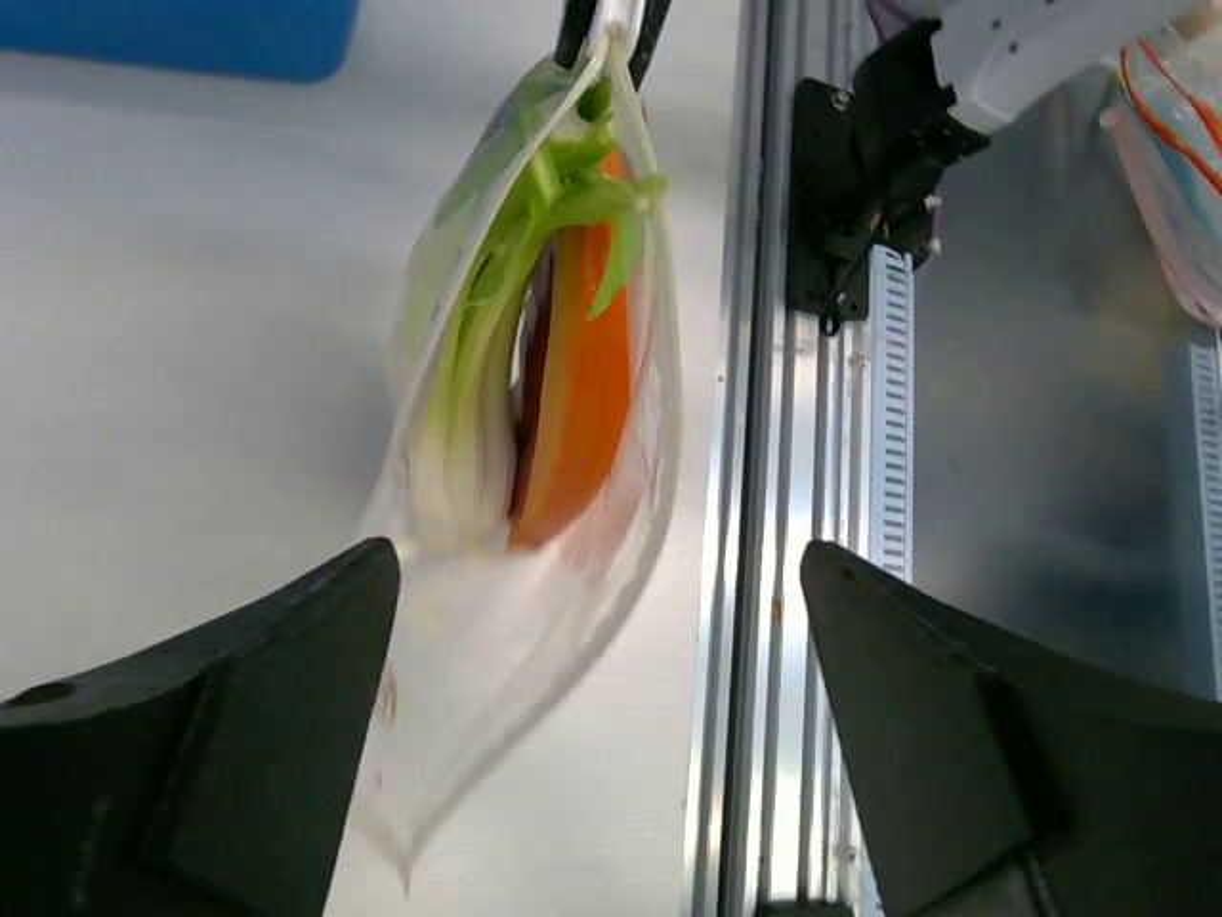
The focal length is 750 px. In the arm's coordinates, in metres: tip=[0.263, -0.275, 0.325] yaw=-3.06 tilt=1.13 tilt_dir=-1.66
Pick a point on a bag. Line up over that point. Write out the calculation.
Bag: at (510, 606)
Spot straight below the gripper: (431, 615)
Gap right in the picture ≈ 0.047 m
Gap up in the picture ≈ 0.007 m
Picture right, in the arm's axes = (cos(yaw), sin(yaw)) = (cos(-3.06), sin(-3.06)) = (-0.997, -0.082)
Picture up, in the arm's axes = (-sin(yaw), cos(yaw)) = (0.082, -0.997)
Move = gap right × picture right + gap up × picture up = 0.047 × (-0.997, -0.082) + 0.007 × (0.082, -0.997) = (-0.046, -0.011) m
New position = tip + move = (0.263, -0.275) + (-0.046, -0.011) = (0.217, -0.286) m
Distance to move = √((-0.046)² + (-0.011)²) = 0.047 m
Lined up before the move (within 0.02 m)? 0.047 ≥ 0.02, so no
